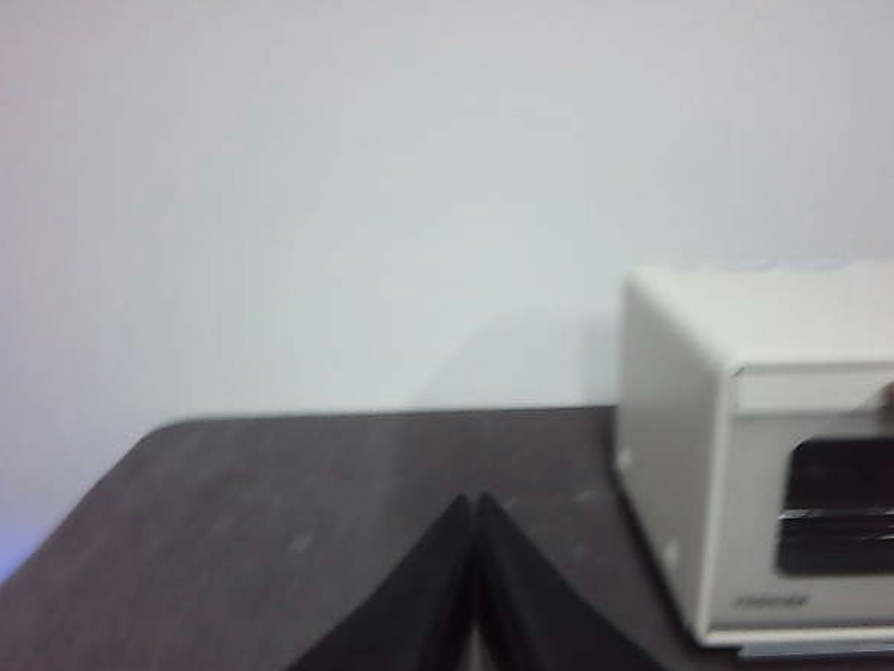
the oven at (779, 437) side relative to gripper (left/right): right
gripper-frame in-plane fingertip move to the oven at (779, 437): 15.5 cm right and 9.5 cm down
